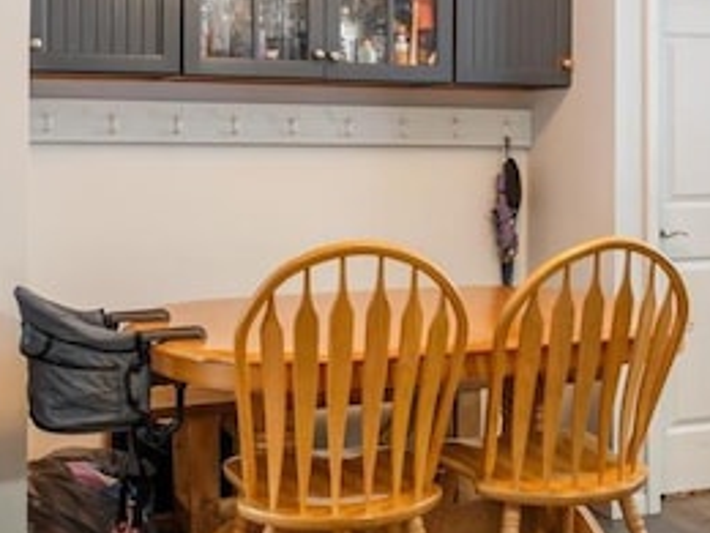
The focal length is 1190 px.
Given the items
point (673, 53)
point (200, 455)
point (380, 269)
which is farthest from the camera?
point (673, 53)

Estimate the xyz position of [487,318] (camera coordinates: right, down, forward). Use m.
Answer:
(0.36, 0.14, 3.23)

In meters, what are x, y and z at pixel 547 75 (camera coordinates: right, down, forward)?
(0.66, -0.65, 3.99)

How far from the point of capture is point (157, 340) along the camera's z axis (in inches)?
113

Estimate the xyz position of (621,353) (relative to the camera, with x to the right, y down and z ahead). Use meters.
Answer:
(0.62, 0.20, 2.74)

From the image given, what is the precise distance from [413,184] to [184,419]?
4.27ft

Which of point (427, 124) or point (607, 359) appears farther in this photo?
point (427, 124)

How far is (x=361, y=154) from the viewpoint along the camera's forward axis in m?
4.09

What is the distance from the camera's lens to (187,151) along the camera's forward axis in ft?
12.7

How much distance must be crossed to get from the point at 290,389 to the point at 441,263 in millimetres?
1672

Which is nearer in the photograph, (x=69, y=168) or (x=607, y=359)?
(x=607, y=359)

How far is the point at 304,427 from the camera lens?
2.48 metres

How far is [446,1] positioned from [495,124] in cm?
58

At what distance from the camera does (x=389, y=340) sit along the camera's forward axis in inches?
98.8

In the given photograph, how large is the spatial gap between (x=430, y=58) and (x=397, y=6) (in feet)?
0.65

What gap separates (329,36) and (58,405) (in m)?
1.47

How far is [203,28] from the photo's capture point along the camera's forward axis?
11.6ft

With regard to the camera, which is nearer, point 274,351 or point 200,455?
point 274,351

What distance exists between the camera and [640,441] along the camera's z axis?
2.80 m

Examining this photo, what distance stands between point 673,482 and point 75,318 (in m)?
2.18

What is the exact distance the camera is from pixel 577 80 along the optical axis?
398cm

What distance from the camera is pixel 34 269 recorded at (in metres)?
3.73

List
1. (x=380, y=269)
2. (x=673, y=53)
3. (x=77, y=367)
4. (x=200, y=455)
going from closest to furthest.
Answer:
(x=380, y=269), (x=77, y=367), (x=200, y=455), (x=673, y=53)
